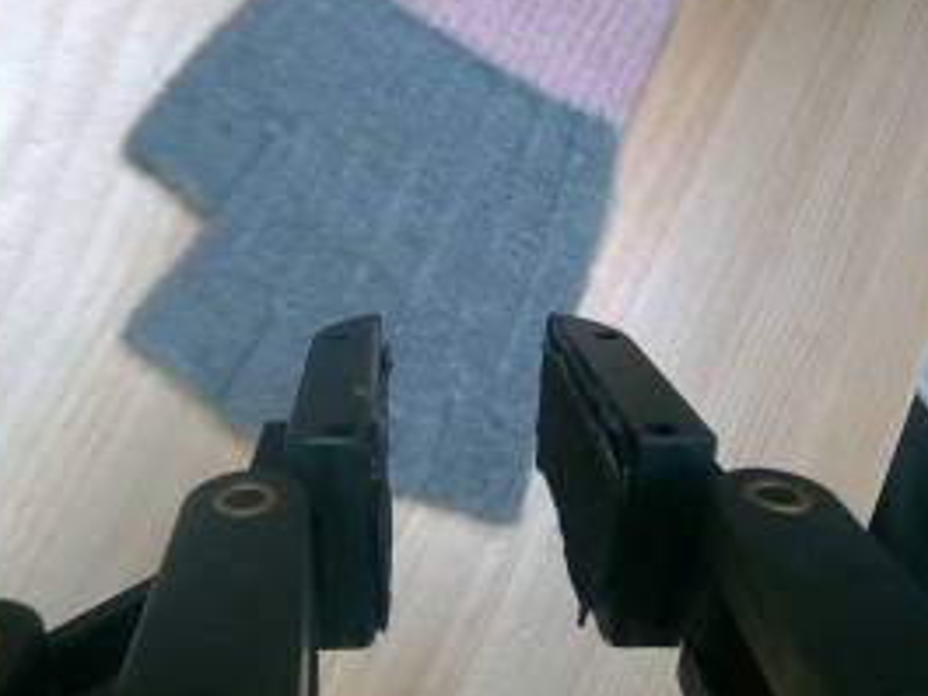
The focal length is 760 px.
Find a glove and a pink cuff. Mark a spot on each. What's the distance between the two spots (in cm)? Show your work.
Glove: at (379, 127), depth ≈ 18.0 cm
Pink cuff: at (569, 29), depth ≈ 19.3 cm
Difference across the image ≈ 5.6 cm
Depth difference = 19.3 - 18.0 = 1.3 cm
Total distance = √(difference across the image² + depth difference²) = √(5.6² + 1.3²) = 5.7 cm
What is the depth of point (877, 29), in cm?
21.3
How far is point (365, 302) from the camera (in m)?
0.17
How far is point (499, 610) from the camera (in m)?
0.17
